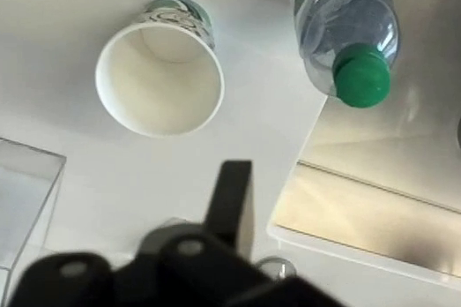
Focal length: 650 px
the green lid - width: 2.9 centimetres
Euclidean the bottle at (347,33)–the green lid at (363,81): 3.7 centimetres
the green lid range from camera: 33.9 centimetres
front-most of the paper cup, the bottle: The bottle
